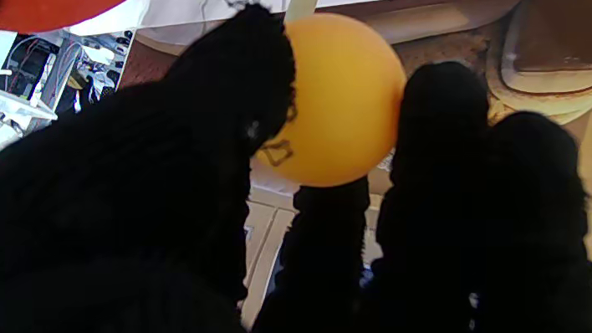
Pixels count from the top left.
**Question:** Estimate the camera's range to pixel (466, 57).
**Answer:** 50.4 centimeters

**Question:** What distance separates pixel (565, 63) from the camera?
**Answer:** 43.3 centimeters

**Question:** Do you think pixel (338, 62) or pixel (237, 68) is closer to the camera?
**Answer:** pixel (237, 68)

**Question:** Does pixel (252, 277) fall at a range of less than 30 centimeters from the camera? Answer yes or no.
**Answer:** no

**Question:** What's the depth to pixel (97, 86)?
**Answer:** 357.5 centimeters

